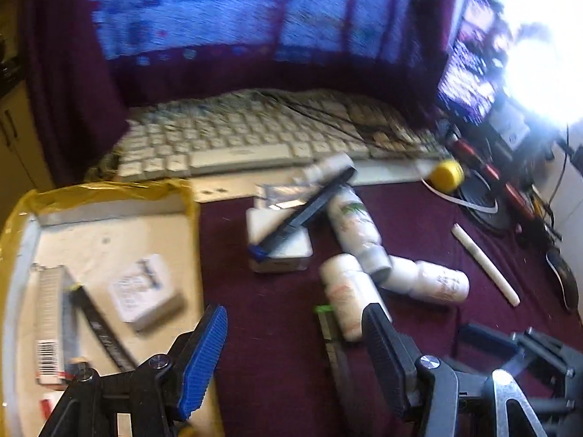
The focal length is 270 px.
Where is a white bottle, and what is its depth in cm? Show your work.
Location: (347, 294)
Edge pixels: (330, 305), (374, 285)
Size in the image = sqrt((374 - 330)^2 + (305 - 285)^2) = 48 px
True size: about 3.5 cm
Depth = focal length * true size / size in the image = 270 * 3.5 / 48 = 19.7 cm
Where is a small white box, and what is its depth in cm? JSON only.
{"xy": [146, 290], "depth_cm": 16.4}
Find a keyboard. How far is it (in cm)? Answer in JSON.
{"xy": [247, 137], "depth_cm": 27.3}
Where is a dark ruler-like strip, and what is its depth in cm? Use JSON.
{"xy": [103, 329], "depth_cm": 14.9}
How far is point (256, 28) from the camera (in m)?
0.229
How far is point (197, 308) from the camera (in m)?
0.186
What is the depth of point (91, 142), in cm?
20.4
